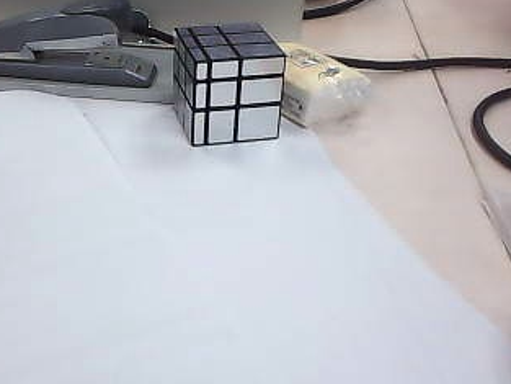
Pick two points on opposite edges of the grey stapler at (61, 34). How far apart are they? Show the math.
Actual size ≈ 5.1 cm
Edge pixels: (58, 80), (64, 7)
Size in the image = sqrt((64 - 58)^2 + (80 - 7)^2) = 73 px
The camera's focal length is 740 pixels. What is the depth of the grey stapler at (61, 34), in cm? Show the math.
Depth = focal length * actual size / size in the image = 740 * 5.1 / 73 = 51.7 cm
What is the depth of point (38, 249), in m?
0.37
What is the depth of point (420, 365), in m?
0.31
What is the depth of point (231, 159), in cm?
44.8
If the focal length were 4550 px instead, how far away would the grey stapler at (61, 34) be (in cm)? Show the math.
Depth = focal length * actual size / size in the image = 4550 * 5.1 / 73 = 317.9 cm
